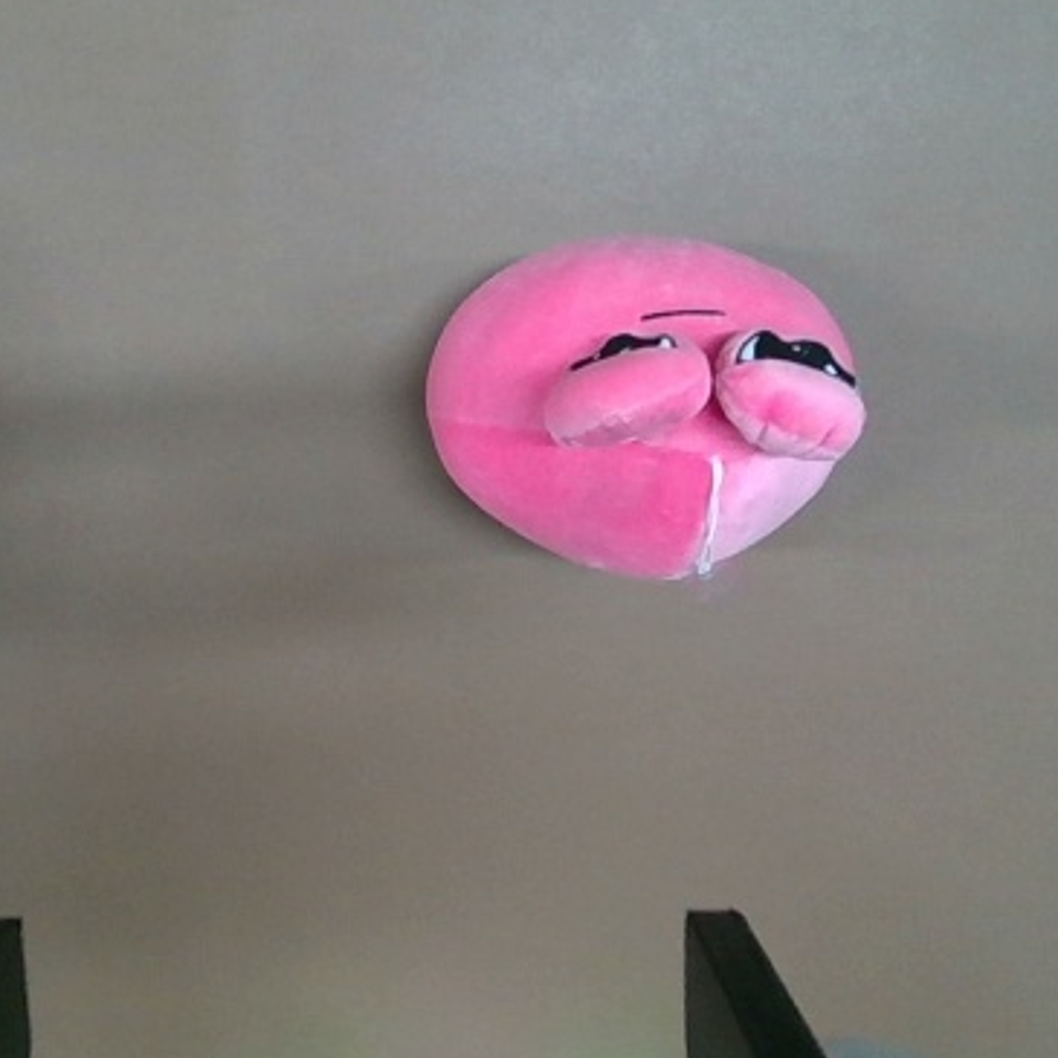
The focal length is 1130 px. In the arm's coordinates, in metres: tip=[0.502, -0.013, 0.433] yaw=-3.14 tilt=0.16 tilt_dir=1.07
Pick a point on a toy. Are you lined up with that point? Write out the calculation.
Toy: at (639, 407)
Going straight down, the gripper lands at: (459, 459)
Gap right in the image ~ 0.067 m
Gap up in the image ~ 0.040 m
Image right, in the arm's axes = (cos(yaw), sin(yaw)) = (cos(-3.14), sin(-3.14)) = (-1.000, -0.002)
Image up, in the arm's axes = (-sin(yaw), cos(yaw)) = (0.002, -1.000)
Move = gap right * image right + gap up * image up = 0.067 * (-1.000, -0.002) + 0.040 * (0.002, -1.000) = (-0.067, -0.040) m
Goal = tip + move = (0.502, -0.013) + (-0.067, -0.040) = (0.435, -0.053) m
Length of the move = sqrt((-0.067)**2 + (-0.040)**2) = 0.078 m
Lined up (within 0.02 m)? 0.078 >= 0.02, so no
